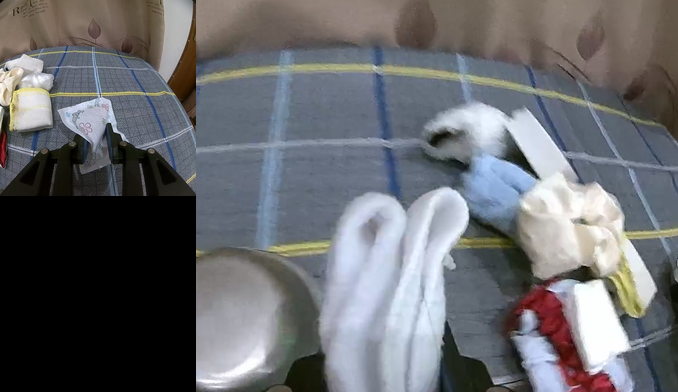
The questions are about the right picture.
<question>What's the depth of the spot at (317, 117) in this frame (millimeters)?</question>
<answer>312 mm</answer>
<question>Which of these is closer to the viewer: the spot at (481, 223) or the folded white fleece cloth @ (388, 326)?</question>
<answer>the folded white fleece cloth @ (388, 326)</answer>
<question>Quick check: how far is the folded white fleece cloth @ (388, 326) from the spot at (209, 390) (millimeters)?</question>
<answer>126 mm</answer>
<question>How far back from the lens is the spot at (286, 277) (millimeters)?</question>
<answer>191 mm</answer>
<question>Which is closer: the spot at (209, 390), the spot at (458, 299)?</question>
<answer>the spot at (209, 390)</answer>
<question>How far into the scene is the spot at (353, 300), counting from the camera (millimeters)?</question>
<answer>97 mm</answer>
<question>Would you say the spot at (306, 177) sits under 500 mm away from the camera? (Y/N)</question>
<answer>Y</answer>
